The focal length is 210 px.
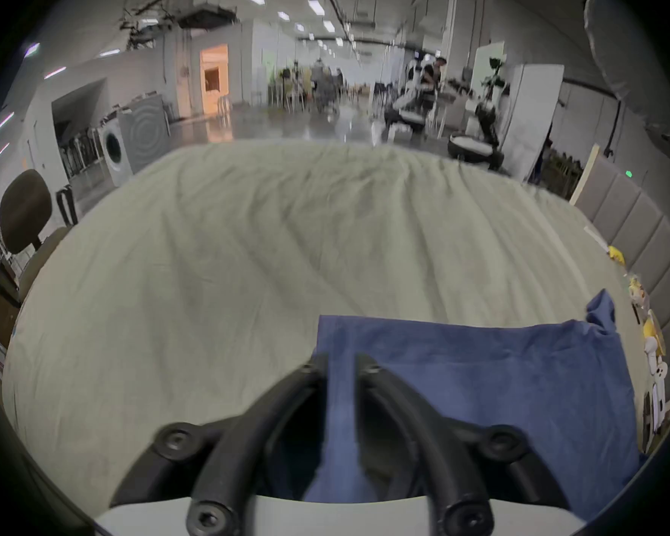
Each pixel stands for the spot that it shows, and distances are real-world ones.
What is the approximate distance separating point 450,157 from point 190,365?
3.060 metres

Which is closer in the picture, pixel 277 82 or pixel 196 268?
pixel 196 268

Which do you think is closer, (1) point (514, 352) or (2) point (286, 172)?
(1) point (514, 352)

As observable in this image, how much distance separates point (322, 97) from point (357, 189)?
480.9 centimetres

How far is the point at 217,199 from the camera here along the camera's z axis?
353 millimetres

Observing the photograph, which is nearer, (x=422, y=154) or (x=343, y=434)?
(x=343, y=434)

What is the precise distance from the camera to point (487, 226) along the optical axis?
0.346 meters

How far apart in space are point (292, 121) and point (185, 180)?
388.3cm

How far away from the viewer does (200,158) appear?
1.752 feet

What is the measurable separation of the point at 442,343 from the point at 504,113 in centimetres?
390.2

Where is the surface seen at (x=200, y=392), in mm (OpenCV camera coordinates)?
(-118, 110, 145)

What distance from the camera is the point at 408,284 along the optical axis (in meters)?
0.242

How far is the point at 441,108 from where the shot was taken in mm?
2748

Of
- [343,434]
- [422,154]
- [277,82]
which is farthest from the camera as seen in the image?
[277,82]

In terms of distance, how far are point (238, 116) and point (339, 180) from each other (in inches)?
214.02

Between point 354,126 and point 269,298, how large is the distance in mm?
3913

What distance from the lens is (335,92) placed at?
3.548 m

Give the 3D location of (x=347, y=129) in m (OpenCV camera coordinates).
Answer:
(0.185, -2.207, 2.981)

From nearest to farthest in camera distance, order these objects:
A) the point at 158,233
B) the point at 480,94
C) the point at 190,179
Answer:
the point at 158,233
the point at 190,179
the point at 480,94

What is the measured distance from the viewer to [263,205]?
33.8cm

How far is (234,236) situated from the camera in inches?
11.16

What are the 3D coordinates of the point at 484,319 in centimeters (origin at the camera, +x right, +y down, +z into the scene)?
(17.5, 6.3, 21.0)

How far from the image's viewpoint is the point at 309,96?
4.138 m
